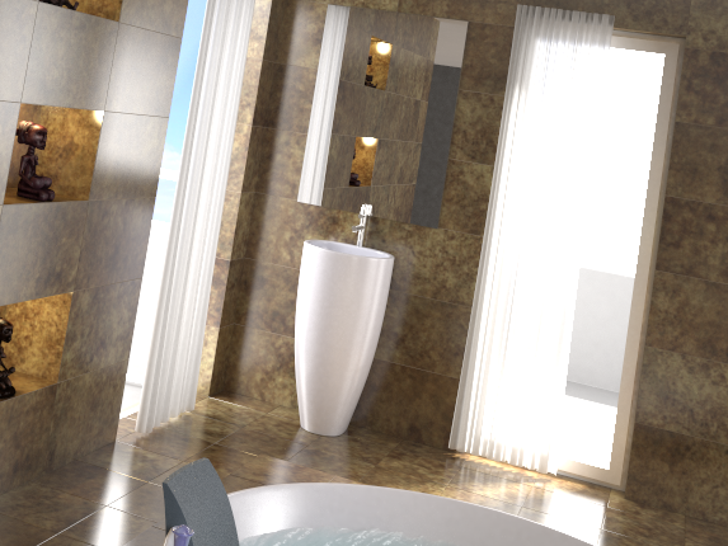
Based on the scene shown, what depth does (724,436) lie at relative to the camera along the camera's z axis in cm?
548

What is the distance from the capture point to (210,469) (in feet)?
12.9

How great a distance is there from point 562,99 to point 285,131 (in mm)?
1474

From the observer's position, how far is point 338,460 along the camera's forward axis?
17.6 feet

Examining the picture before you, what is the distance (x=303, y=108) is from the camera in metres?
5.89

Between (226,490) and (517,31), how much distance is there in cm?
266

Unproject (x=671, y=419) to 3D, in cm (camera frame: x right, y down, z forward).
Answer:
(141, 64, 554)

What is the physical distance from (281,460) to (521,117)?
204 centimetres

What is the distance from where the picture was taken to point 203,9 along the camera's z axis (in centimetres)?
573

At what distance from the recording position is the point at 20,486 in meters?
4.29

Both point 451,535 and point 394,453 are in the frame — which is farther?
point 394,453

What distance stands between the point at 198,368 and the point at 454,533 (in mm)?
1699

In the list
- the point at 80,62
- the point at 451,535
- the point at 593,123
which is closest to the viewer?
the point at 80,62

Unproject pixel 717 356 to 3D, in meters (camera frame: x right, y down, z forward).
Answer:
(1.62, 0.35, 5.45)

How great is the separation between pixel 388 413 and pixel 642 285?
55.9 inches

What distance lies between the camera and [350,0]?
18.9ft

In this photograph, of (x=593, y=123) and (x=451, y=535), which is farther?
(x=593, y=123)

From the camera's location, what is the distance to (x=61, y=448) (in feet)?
14.9

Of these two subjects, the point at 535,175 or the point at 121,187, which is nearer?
the point at 121,187

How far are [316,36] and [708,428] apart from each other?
2671mm

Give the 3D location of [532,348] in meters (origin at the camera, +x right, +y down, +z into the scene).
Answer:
(0.82, 0.34, 5.67)

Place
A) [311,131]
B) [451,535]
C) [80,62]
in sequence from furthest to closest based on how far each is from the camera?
[311,131]
[451,535]
[80,62]

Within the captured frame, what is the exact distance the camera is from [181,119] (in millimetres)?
5810
